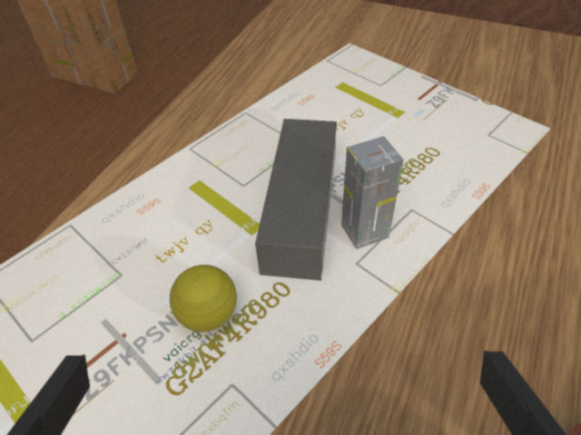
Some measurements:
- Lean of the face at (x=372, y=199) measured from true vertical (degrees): 0°
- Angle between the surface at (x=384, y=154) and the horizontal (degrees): 0°
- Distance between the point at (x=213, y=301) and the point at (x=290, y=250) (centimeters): 6.1 cm
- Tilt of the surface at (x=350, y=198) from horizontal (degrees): 90°
